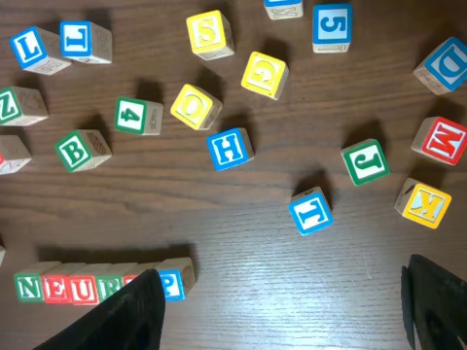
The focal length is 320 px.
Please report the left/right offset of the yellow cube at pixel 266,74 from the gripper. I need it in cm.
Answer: left: 0.9cm
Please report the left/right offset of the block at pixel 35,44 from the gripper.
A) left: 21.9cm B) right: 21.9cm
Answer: A
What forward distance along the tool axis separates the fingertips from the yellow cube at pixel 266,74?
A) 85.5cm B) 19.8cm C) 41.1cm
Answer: B
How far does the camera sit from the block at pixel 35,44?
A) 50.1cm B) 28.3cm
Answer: B
